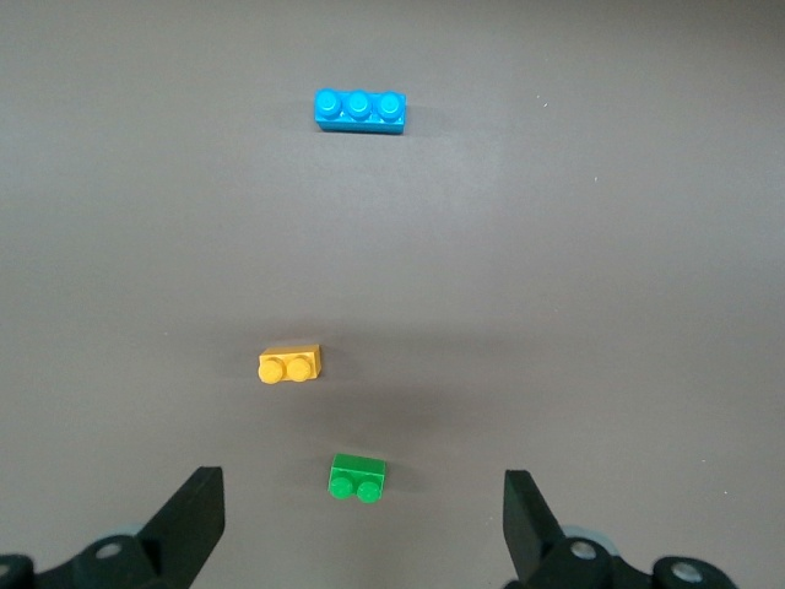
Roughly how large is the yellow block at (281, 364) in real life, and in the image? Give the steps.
Physical size: about 6.6 cm
Edge pixels: (259, 366), (321, 362)
Size in the image = sqrt((321 - 259)^2 + (366 - 362)^2) = 62 px
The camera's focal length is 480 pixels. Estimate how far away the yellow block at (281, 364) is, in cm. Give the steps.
Depth = focal length * physical size / size in the image = 480 * 6.6 / 62 = 51.1 cm
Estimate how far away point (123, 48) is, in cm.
51.6
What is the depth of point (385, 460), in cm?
58.9
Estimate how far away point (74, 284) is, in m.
0.55
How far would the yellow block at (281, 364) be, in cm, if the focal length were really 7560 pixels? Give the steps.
Depth = focal length * physical size / size in the image = 7560 * 6.6 / 62 = 804.8 cm
